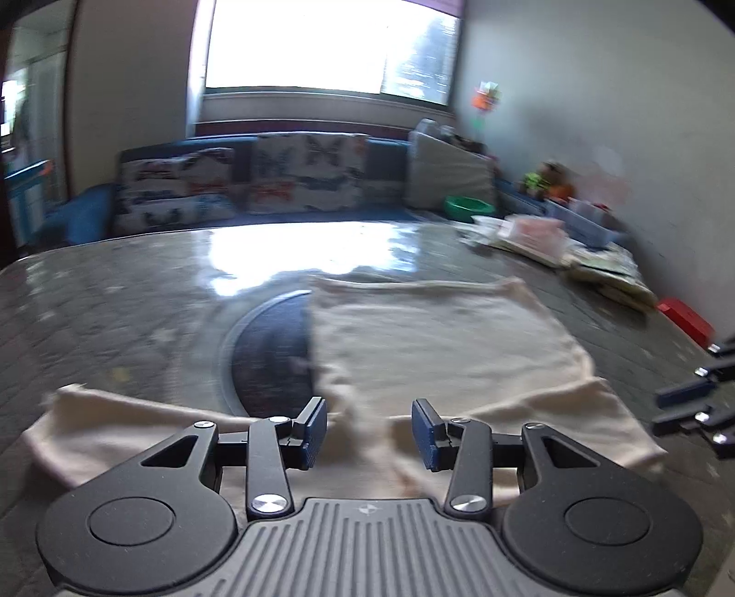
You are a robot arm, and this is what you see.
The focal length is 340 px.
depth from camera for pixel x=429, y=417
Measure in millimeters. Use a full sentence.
Measured from the camera, pixel x=429, y=417 is 115 mm away.
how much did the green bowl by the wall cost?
Can't tell the green bowl's price from a photo.
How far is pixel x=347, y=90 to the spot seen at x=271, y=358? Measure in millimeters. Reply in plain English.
Straight-line distance, pixel x=347, y=90 to the spot seen at x=271, y=358: 2781 mm.
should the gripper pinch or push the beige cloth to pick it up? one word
Pinch
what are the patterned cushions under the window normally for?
Leaning back on for comfort
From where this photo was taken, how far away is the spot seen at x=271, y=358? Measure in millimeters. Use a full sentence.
The spot seen at x=271, y=358 is at a depth of 287 mm.
